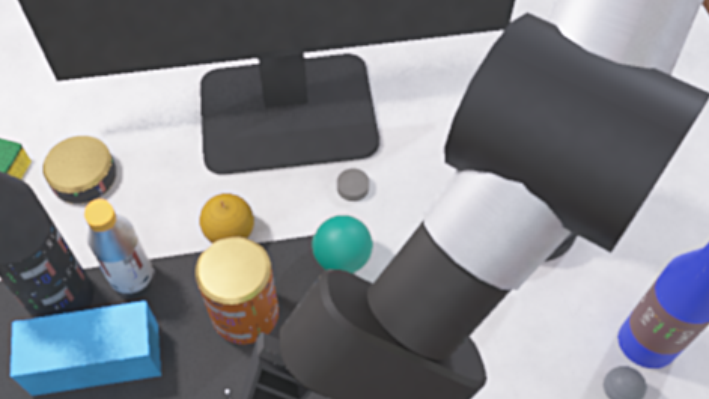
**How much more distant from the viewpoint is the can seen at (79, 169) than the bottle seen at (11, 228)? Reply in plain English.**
The difference in camera distance, the can seen at (79, 169) minus the bottle seen at (11, 228), is 9.1 inches.

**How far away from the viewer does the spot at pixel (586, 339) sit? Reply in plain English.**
Relative to the camera, the spot at pixel (586, 339) sits at a depth of 32.8 inches.

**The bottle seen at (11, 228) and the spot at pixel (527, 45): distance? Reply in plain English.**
The spot at pixel (527, 45) lies at a distance from the bottle seen at (11, 228) of about 20.3 inches.

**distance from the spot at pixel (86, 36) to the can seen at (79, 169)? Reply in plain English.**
From the spot at pixel (86, 36) to the can seen at (79, 169) it is 6.4 inches.

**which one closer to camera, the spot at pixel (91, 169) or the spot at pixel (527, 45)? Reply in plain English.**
Between the spot at pixel (91, 169) and the spot at pixel (527, 45), the one more in the foreground is the spot at pixel (527, 45).

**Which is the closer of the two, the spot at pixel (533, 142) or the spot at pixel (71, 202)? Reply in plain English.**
Of the spot at pixel (71, 202) and the spot at pixel (533, 142), the one nearer the lens is the spot at pixel (533, 142).

